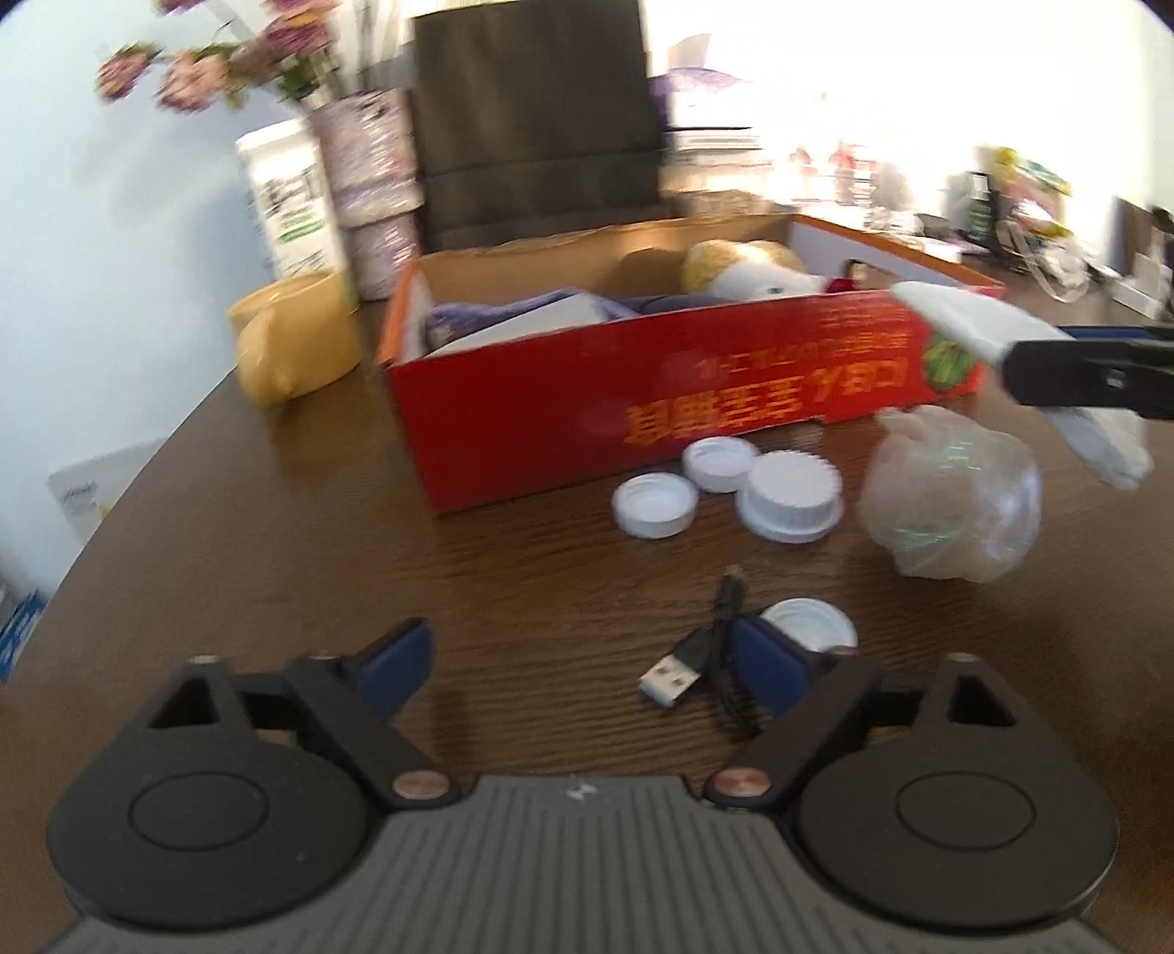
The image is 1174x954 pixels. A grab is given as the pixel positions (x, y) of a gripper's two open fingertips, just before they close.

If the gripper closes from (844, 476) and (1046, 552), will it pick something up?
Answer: Yes

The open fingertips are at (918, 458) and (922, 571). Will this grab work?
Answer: No

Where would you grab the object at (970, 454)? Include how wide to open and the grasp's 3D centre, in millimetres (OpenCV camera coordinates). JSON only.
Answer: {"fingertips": [[833, 474], [1054, 544]], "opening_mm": 90, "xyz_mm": [126, 7, 158]}

